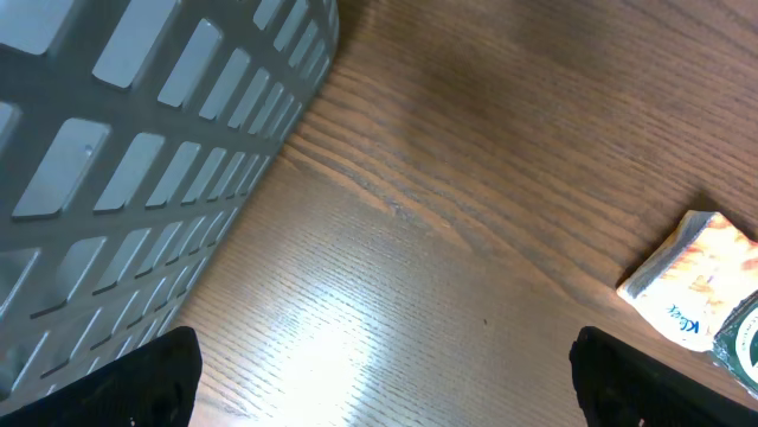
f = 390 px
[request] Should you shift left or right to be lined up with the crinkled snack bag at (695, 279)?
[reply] right
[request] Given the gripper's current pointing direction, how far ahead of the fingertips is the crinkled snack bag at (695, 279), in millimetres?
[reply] 120 millimetres
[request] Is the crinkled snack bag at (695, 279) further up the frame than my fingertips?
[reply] yes
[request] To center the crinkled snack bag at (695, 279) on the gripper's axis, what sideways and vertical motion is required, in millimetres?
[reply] 190 millimetres to the right / 65 millimetres down
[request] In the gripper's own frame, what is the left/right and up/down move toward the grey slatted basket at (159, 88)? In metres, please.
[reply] 0.067 metres to the left / 0.056 metres up
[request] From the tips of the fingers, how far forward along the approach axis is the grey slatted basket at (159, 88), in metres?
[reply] 0.049 metres
